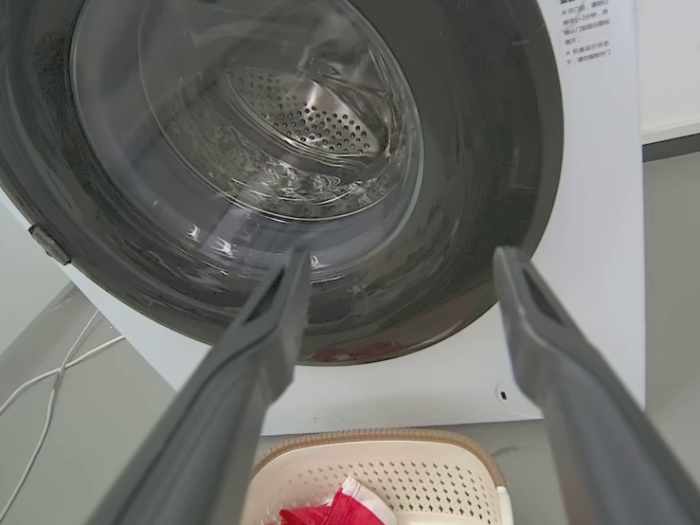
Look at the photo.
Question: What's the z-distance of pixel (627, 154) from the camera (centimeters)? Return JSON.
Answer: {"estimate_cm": 33.1}

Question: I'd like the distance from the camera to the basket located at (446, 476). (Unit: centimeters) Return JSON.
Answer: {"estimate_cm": 53.2}

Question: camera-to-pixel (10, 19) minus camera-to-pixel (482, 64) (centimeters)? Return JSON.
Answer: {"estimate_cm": 7.5}

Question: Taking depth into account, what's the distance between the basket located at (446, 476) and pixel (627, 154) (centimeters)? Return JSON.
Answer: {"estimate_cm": 39.3}

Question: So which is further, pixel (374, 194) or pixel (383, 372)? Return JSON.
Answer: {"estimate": "pixel (383, 372)"}

